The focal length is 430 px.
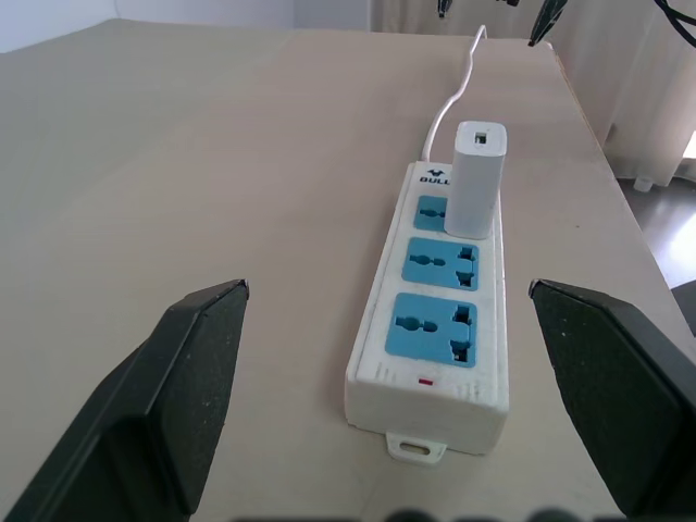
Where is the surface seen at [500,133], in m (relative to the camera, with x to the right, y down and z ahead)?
(0.073, -0.062, 0.204)

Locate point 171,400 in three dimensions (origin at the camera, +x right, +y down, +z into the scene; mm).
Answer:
(-26, 20, 62)

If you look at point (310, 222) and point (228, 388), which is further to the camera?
point (310, 222)

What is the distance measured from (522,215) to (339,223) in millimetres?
124

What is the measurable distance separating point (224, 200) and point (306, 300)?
0.396 ft

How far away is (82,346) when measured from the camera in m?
0.202

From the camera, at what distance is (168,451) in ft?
0.201

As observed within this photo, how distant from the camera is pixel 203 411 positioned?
0.242 ft

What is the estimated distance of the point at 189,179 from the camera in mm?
329

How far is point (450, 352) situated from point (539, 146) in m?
0.290

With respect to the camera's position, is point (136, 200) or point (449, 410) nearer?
point (449, 410)

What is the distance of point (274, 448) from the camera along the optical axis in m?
0.164

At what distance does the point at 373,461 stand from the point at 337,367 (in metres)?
0.045

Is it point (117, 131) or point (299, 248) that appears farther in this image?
point (117, 131)

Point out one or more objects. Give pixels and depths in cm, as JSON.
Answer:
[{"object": "white charger", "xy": [477, 179], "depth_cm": 19.6}]

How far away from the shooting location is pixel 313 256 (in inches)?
10.06

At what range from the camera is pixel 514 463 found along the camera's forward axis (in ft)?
0.520

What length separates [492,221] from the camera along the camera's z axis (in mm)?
209
